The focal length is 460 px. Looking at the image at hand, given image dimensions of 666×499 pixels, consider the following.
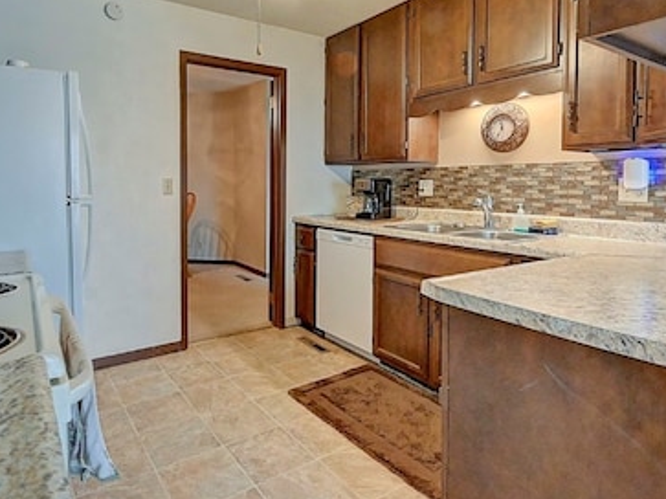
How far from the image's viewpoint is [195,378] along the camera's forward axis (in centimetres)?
270

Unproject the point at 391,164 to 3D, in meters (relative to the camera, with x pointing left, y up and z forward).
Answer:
(-0.40, 0.63, 3.33)

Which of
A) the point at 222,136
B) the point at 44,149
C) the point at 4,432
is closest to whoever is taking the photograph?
the point at 4,432

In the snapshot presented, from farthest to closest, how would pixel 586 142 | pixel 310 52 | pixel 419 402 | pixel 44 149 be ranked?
pixel 310 52
pixel 419 402
pixel 586 142
pixel 44 149

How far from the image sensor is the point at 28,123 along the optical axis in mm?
1626

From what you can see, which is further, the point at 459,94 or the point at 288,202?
the point at 288,202

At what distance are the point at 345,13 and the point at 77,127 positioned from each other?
2.04 metres

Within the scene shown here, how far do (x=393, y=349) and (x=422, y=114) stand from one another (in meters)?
1.45

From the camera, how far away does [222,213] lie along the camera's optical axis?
619 centimetres

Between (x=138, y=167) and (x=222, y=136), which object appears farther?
(x=222, y=136)

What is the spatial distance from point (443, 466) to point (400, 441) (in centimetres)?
88

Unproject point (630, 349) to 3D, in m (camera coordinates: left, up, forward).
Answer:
(-0.51, -0.16, 0.89)

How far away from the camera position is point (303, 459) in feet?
6.61

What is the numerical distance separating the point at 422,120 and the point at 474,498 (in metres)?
2.29

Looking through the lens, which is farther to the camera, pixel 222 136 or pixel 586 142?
pixel 222 136

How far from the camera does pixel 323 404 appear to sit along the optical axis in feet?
8.07

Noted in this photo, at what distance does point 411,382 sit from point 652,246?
134cm

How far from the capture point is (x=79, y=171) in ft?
5.85

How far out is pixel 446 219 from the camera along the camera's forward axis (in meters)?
3.12

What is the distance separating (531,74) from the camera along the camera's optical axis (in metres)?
2.29

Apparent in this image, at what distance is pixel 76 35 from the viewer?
243cm

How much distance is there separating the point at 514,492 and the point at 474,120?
7.39 feet

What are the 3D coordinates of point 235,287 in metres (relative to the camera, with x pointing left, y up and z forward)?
(1.06, -0.37, 4.91)
